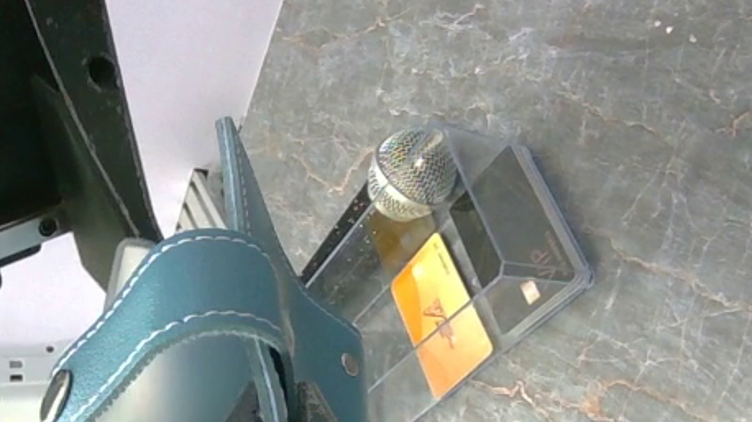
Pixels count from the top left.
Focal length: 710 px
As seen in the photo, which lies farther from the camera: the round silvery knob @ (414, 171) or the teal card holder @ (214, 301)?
the round silvery knob
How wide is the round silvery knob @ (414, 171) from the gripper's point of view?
5 centimetres
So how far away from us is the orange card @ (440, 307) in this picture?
43 centimetres
